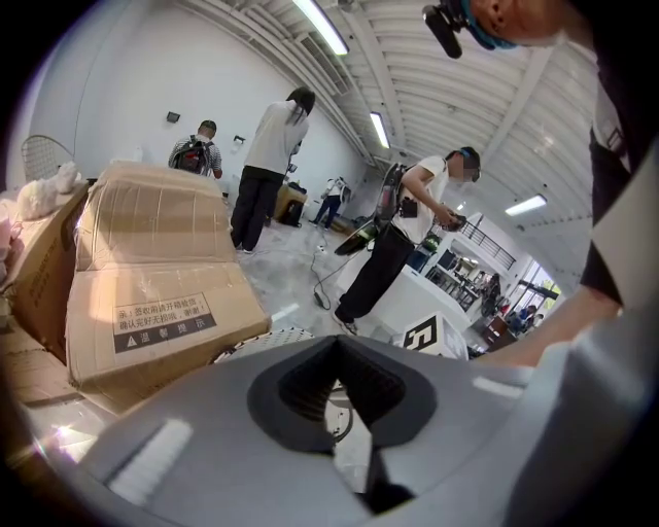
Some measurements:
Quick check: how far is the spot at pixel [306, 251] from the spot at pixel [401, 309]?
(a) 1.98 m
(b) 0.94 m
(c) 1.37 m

c

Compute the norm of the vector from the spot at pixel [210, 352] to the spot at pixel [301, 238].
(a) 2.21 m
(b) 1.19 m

a

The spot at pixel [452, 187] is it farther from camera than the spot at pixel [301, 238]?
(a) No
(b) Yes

b

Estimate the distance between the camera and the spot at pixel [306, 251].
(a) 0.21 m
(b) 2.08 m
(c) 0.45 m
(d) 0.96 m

b

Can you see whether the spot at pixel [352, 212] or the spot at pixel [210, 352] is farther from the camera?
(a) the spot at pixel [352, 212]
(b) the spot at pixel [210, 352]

a

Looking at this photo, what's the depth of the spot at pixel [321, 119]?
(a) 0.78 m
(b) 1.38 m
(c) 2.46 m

c

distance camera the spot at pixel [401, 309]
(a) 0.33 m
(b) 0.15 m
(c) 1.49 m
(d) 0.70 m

c

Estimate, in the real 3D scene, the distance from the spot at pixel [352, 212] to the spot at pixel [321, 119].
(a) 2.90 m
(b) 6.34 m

a

